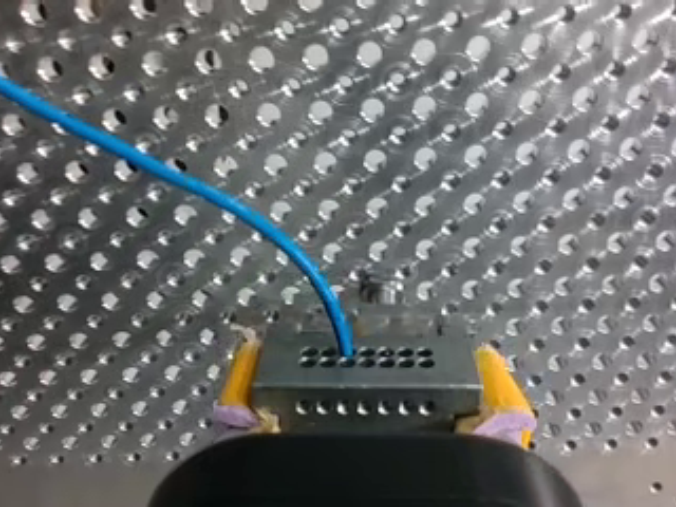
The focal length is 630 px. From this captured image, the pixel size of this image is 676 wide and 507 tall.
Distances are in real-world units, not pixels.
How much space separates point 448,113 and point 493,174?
3.1 cm

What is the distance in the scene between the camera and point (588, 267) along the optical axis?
0.881ft

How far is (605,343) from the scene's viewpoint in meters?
0.284

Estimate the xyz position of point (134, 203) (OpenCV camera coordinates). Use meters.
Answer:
(-0.084, -0.020, 0.266)

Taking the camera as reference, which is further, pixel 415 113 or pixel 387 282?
pixel 387 282

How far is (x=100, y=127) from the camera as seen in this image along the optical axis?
25.3 centimetres

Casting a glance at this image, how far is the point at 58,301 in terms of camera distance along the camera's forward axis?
28.9 centimetres

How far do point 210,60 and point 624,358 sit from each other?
0.719 feet

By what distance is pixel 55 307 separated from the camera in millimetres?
290

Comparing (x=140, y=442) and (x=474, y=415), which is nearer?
(x=474, y=415)

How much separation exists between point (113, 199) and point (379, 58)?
0.403 ft

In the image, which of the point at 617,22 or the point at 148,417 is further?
the point at 148,417

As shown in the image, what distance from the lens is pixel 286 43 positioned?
0.775 feet

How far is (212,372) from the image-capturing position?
304 millimetres

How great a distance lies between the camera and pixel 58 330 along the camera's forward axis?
0.295m

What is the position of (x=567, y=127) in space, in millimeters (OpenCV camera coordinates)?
(88, -48, 244)

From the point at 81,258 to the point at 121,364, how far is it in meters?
0.055
